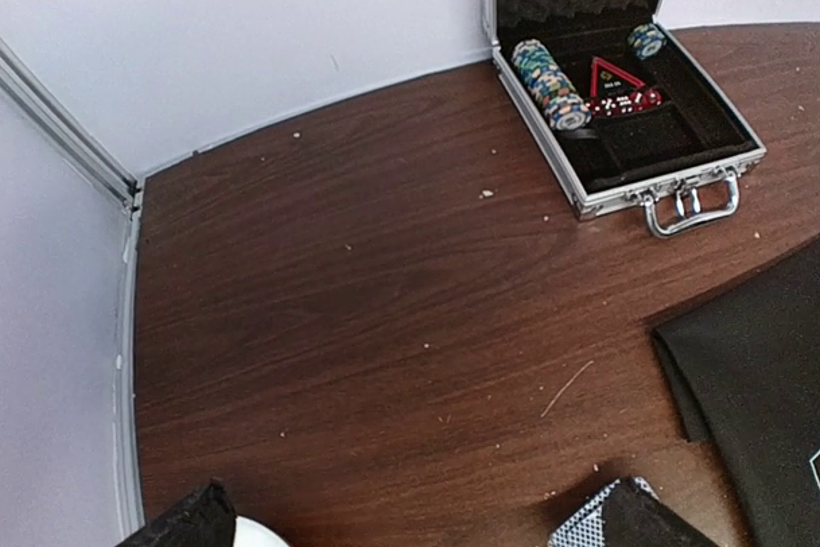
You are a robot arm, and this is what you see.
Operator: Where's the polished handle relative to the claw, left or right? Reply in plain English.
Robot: Confirmed: right.
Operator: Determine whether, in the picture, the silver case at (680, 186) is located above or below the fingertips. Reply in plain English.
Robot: The silver case at (680, 186) appears above the fingertips in the picture.
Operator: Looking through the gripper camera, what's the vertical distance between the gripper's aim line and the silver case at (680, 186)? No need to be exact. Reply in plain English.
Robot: About 2cm up.
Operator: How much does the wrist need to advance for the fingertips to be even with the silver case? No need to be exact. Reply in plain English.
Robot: I'd say 28cm.
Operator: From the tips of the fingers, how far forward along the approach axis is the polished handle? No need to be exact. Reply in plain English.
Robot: About 26cm, forward only.
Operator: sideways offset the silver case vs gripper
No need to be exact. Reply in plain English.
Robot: Around 22cm right.
